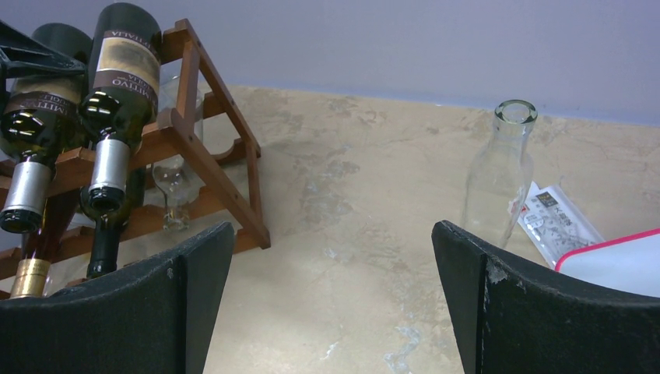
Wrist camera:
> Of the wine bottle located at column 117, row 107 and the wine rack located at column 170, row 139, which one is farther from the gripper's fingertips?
the wine bottle
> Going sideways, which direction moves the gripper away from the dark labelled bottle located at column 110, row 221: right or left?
right
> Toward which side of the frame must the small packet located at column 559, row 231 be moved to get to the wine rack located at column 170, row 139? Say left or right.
left
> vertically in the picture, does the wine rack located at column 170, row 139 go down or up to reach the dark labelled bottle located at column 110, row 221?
down
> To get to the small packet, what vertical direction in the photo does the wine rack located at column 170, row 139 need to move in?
down
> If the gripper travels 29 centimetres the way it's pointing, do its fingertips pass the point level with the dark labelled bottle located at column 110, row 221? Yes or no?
yes
